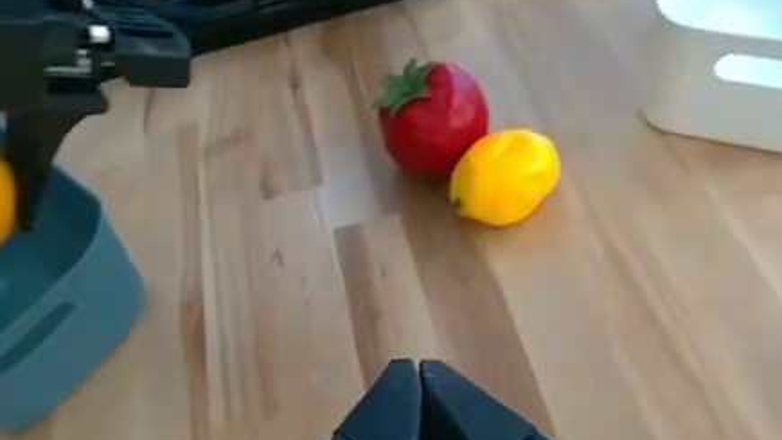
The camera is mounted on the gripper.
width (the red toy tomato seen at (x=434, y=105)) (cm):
6.4
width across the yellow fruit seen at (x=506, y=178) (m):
0.064
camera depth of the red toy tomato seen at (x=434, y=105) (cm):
33.4
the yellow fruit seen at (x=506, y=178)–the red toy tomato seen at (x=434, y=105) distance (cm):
6.0
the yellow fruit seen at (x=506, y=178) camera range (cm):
32.3
